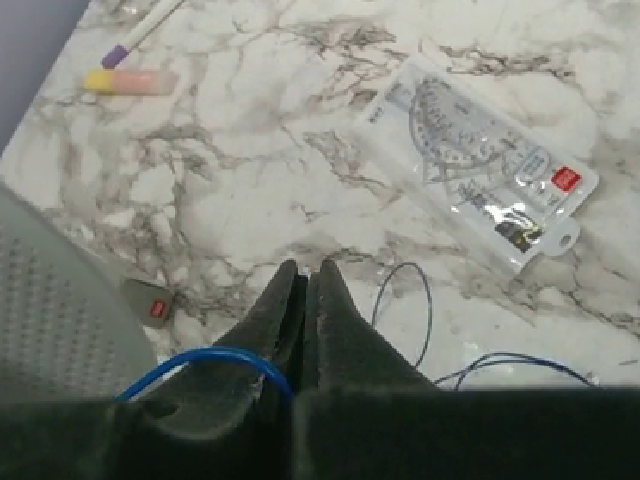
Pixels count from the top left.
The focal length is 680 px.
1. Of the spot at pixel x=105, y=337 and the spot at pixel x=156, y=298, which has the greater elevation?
spot at pixel x=105, y=337
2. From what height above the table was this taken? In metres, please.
0.377
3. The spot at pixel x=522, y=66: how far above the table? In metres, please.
0.000
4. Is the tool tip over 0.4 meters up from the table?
no
